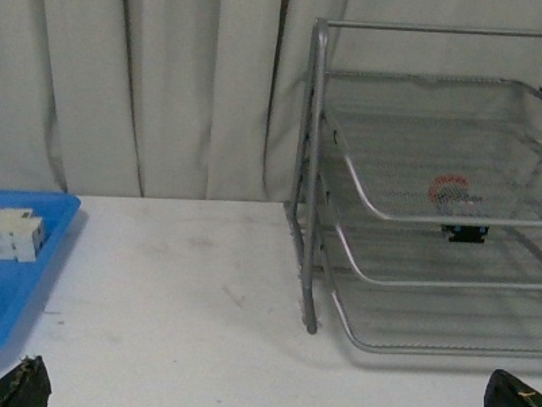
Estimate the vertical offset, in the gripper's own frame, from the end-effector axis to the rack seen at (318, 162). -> down 118 millimetres
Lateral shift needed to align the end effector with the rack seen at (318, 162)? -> right 98 millimetres
